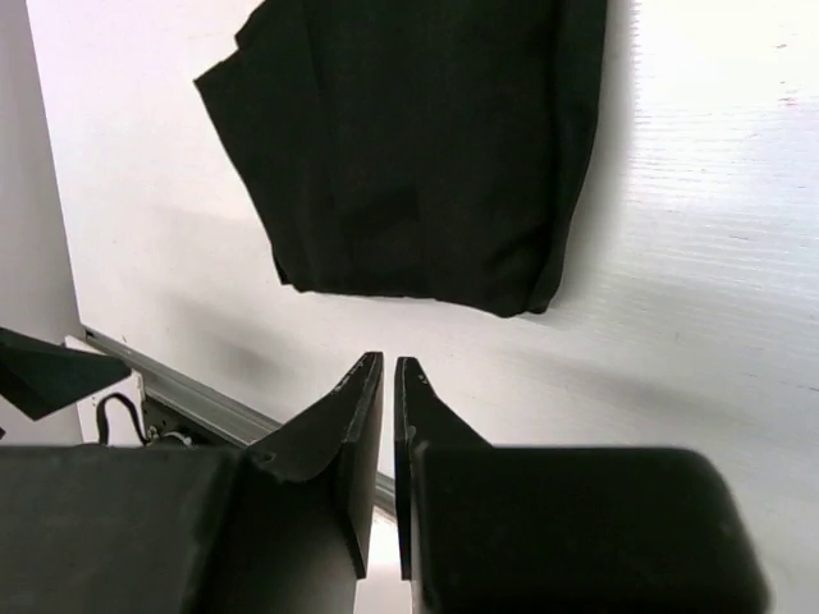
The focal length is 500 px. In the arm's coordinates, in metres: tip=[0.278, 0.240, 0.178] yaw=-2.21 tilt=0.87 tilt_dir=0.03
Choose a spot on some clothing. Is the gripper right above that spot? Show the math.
Clothing: at (422, 141)
Spot straight below the gripper: (572, 288)
Error right in the picture ~ -0.085 m
Error up in the picture ~ 0.080 m
Picture right, in the arm's axes = (cos(yaw), sin(yaw)) = (cos(-2.21), sin(-2.21)) = (-0.597, -0.803)
Picture up, in the arm's axes = (-sin(yaw), cos(yaw)) = (0.803, -0.597)
Move = error right * picture right + error up * picture up = -0.085 * (-0.597, -0.803) + 0.080 * (0.803, -0.597) = (0.115, 0.020) m
New position = tip + move = (0.278, 0.240) + (0.115, 0.020) = (0.393, 0.260) m
Length of the move = sqrt(0.115**2 + 0.020**2) = 0.117 m
Lined up (within 0.02 m)? 0.117 >= 0.02, so no
